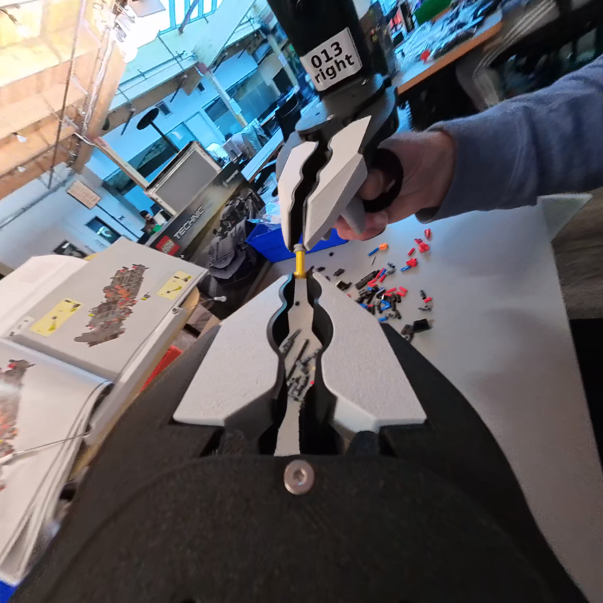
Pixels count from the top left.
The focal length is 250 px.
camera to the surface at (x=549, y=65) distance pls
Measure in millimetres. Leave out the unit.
1544

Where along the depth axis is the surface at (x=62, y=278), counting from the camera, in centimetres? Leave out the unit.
44.6

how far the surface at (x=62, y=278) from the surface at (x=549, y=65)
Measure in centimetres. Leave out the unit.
262.9

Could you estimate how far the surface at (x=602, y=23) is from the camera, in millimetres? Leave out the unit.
1069

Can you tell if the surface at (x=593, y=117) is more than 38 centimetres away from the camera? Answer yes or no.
no

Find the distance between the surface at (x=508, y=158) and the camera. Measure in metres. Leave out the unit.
0.223

